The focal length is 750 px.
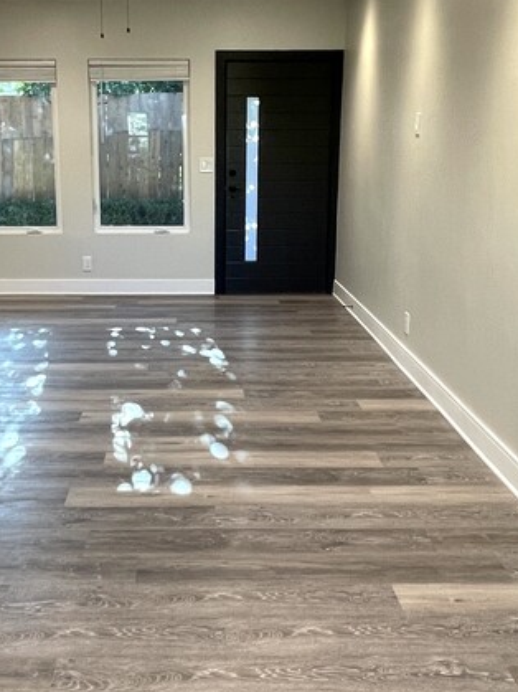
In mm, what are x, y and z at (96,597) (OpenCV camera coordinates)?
(-518, 788, 2381)

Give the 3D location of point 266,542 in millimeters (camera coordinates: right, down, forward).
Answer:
(19, 699, 2742)

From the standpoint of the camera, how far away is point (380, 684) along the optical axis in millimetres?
2057

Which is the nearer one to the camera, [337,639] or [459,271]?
[337,639]

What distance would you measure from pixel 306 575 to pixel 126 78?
17.1ft

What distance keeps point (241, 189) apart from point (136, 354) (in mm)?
2370

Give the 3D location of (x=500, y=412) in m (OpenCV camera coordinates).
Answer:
(1.05, 0.28, 3.39)

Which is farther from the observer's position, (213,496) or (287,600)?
(213,496)

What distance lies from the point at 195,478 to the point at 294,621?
1.04 meters

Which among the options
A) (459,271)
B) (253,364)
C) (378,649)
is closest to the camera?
(378,649)

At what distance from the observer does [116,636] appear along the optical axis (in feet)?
7.22

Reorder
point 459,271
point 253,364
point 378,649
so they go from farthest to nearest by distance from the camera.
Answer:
point 253,364, point 459,271, point 378,649

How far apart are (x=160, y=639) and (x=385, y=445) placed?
1741 millimetres

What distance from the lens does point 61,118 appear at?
6.50m

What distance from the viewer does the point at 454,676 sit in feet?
6.88

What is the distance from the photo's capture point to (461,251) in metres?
3.86

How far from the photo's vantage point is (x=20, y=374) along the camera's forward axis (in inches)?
181

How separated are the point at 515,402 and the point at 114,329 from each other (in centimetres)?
331

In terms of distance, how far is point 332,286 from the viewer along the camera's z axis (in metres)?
7.09

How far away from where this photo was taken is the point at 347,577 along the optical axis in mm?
2537

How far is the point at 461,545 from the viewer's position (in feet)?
9.06

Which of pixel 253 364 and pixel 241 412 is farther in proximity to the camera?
pixel 253 364

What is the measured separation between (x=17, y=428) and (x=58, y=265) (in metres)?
3.41
